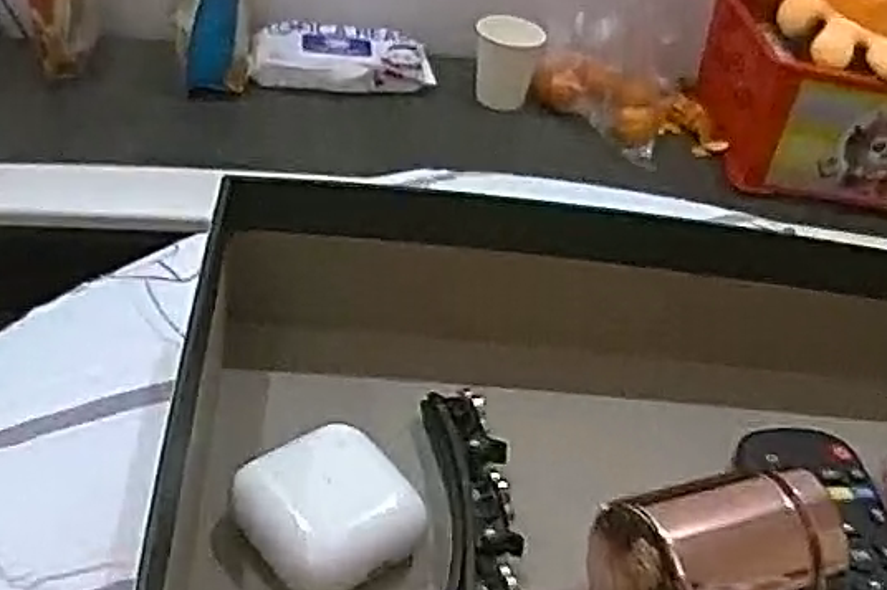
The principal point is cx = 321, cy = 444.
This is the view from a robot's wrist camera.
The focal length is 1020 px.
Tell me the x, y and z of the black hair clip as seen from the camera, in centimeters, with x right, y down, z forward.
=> [4.3, 3.3, 25.4]
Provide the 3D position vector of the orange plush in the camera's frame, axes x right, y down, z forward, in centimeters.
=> [57.1, -42.9, 85.3]
